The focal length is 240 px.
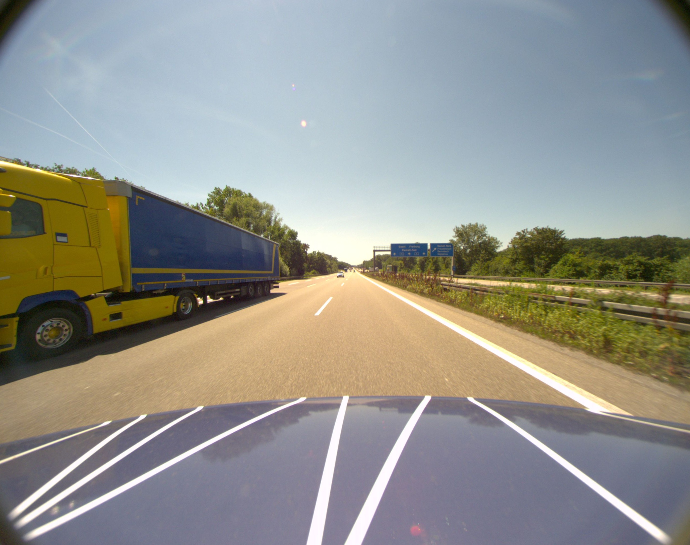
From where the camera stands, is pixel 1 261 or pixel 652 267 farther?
pixel 652 267

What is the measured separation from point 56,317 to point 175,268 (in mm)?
3443

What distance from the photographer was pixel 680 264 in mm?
21156

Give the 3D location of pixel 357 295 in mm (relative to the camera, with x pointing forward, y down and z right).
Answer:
(15868, 1337, 714)

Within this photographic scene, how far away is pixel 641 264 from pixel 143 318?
125 ft

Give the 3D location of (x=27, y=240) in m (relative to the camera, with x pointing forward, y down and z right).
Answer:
(4.33, -0.62, -5.71)

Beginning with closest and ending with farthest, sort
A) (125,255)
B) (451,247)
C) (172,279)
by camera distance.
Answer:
(125,255) < (172,279) < (451,247)

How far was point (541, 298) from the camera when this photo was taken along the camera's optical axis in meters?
6.75

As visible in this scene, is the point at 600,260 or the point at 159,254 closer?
the point at 159,254

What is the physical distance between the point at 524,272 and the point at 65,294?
4936 cm

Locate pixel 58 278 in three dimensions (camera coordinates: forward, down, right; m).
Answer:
(5.00, 0.06, -5.95)

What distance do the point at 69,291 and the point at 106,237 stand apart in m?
1.51

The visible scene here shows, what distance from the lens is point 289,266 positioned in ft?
199

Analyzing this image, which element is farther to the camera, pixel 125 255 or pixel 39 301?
pixel 125 255

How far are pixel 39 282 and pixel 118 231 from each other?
2207mm

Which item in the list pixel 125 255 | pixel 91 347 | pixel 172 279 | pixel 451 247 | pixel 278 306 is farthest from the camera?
pixel 451 247

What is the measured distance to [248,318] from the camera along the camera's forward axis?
924 cm

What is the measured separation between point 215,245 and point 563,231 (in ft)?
138

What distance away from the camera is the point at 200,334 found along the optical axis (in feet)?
22.9

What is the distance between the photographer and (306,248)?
71246mm

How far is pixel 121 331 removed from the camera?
6.25 metres

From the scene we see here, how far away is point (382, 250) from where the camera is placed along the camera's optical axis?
63.5 m

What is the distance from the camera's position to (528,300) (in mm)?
6866
